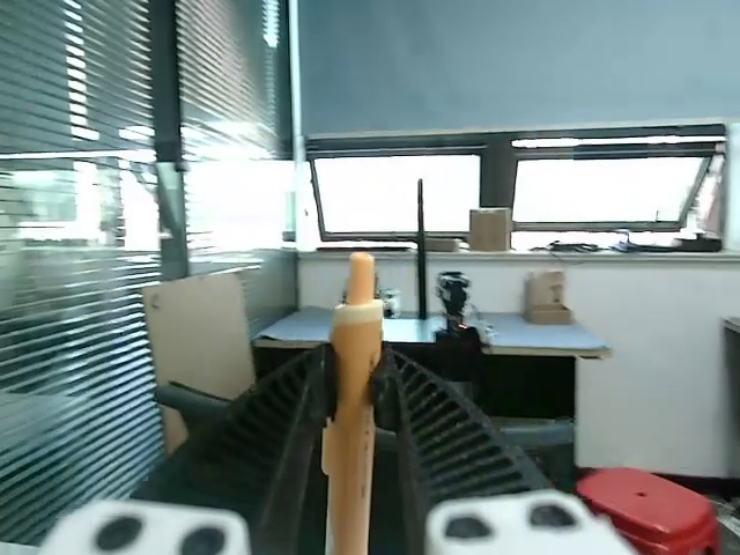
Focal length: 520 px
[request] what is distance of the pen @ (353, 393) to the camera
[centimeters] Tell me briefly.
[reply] The distance between the lens and the pen @ (353, 393) is 13.0 centimeters.
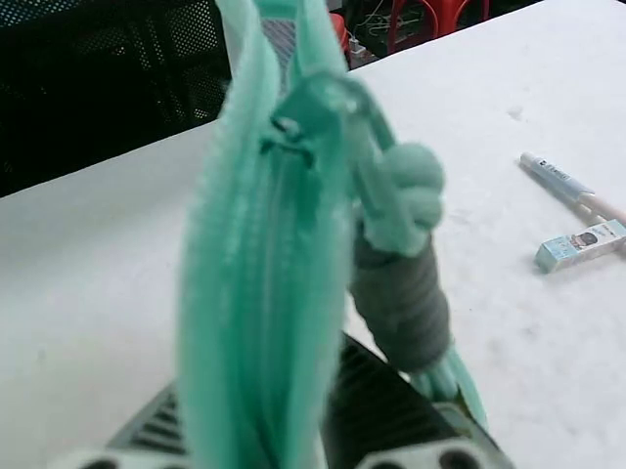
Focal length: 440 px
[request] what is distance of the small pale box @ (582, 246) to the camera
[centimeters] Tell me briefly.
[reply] The distance between the lens and the small pale box @ (582, 246) is 29.1 centimeters.
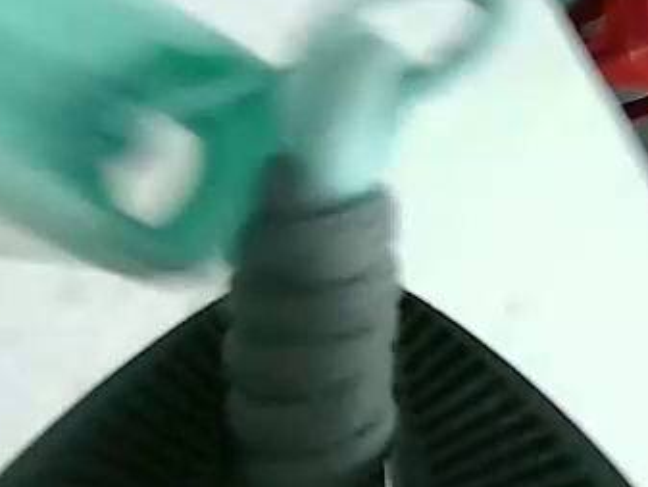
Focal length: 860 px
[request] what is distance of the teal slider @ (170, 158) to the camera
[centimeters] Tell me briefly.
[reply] The distance between the lens and the teal slider @ (170, 158) is 33.0 centimeters.
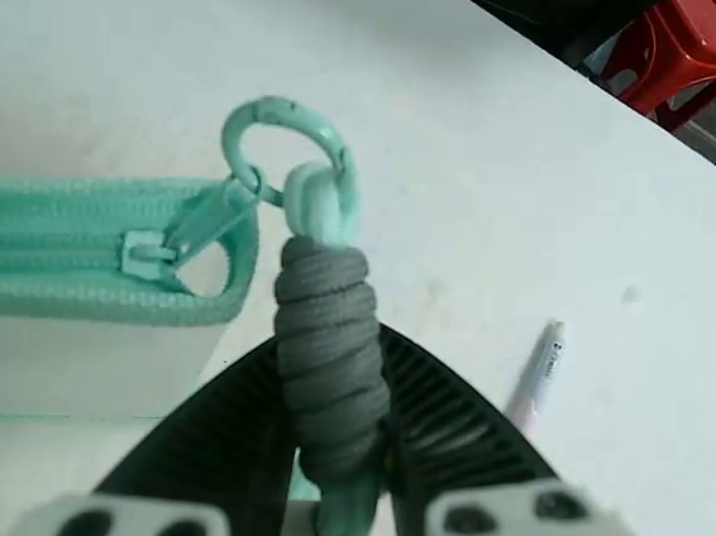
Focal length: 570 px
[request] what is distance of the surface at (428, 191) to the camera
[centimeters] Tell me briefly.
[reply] The distance between the lens and the surface at (428, 191) is 37.0 centimeters.
